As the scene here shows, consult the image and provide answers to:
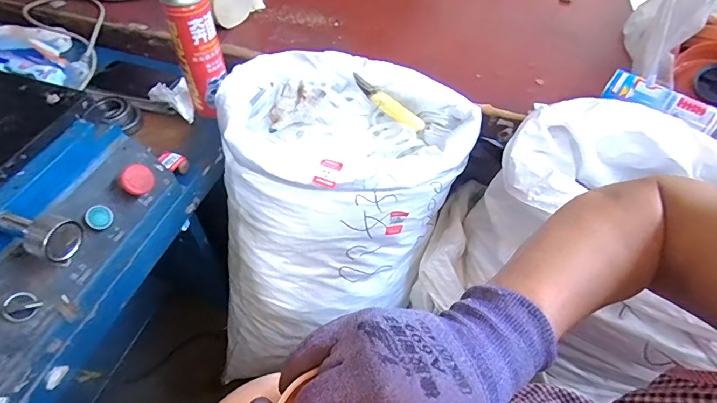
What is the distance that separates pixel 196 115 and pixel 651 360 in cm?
71.2

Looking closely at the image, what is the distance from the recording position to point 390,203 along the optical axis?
579 mm

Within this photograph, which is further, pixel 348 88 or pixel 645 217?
pixel 348 88

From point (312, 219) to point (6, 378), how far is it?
352mm

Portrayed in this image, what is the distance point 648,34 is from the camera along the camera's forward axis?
26.38 inches

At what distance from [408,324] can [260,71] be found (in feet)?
1.80

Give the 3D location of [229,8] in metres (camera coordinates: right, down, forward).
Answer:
(-0.211, -0.316, 0.685)

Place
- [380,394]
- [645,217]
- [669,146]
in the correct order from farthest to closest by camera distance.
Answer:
[669,146], [645,217], [380,394]

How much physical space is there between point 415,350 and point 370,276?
454mm

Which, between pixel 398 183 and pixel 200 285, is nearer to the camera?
pixel 398 183

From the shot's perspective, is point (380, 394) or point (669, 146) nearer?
point (380, 394)

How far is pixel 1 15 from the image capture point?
0.71 meters

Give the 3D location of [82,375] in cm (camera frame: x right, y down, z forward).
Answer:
(-51.3, 32.4, 77.7)

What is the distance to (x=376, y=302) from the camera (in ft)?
2.30

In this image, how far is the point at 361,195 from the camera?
0.56 metres

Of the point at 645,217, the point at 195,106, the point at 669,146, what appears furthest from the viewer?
the point at 195,106

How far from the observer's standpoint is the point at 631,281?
11.16 inches

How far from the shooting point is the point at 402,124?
2.138ft

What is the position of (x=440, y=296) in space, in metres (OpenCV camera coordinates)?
(0.137, 0.158, 0.693)

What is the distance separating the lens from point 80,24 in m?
0.70

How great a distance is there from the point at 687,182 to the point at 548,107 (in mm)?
260

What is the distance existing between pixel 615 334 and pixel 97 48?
2.922 feet

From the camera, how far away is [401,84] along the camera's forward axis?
2.127 feet
